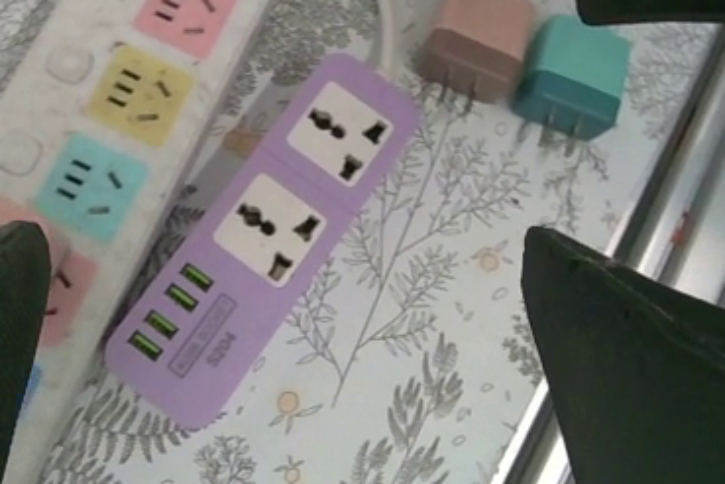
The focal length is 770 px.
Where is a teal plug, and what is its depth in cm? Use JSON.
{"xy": [568, 93], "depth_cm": 33.8}
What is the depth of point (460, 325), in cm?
33.2
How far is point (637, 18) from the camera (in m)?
0.243
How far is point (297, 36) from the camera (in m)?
0.358
